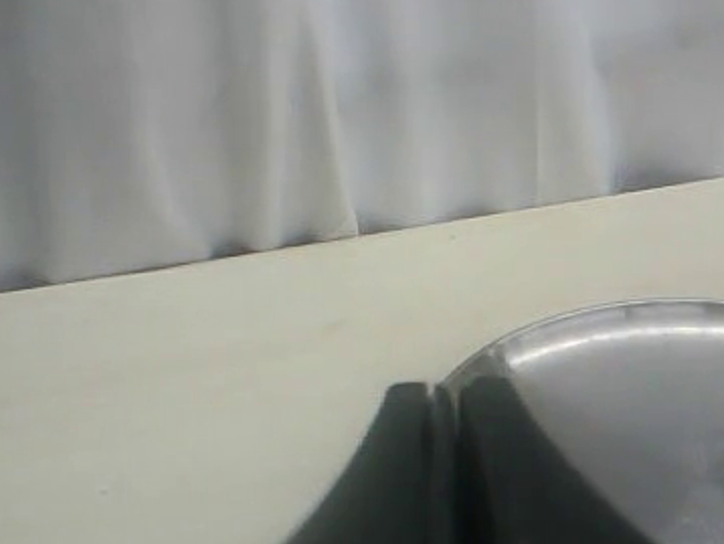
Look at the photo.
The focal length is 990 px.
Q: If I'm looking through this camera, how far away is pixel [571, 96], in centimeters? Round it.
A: 67 cm
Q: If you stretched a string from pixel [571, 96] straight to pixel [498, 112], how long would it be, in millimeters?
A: 52 mm
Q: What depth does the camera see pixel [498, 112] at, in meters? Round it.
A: 0.68 m
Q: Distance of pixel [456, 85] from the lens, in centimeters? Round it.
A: 67 cm
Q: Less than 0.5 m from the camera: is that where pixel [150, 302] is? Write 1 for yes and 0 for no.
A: 0
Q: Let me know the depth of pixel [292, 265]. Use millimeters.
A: 674 mm
